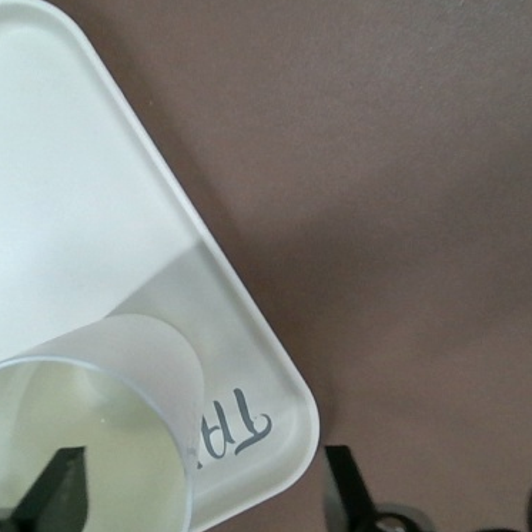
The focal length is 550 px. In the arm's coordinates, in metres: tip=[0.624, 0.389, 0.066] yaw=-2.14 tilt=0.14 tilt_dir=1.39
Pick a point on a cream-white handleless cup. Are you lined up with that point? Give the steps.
Cream-white handleless cup: pixel (130, 471)
Spot straight below the gripper: (203, 467)
Offset right in the picture ~ -0.037 m
Offset up in the picture ~ -0.029 m
Picture right, in the arm's axes = (cos(yaw), sin(yaw)) = (cos(-2.14), sin(-2.14)) = (-0.539, -0.842)
Picture up, in the arm's axes = (-sin(yaw), cos(yaw)) = (0.842, -0.539)
Move = offset right * picture right + offset up * picture up = -0.037 * (-0.539, -0.842) + (-0.029) * (0.842, -0.539) = (-0.004, 0.047) m
Target = tip + move = (0.624, 0.389) + (-0.004, 0.047) = (0.620, 0.436) m
Distance to move = sqrt((-0.004)**2 + 0.047**2) = 0.047 m
Lined up (within 0.02 m)? 0.047 >= 0.02, so no
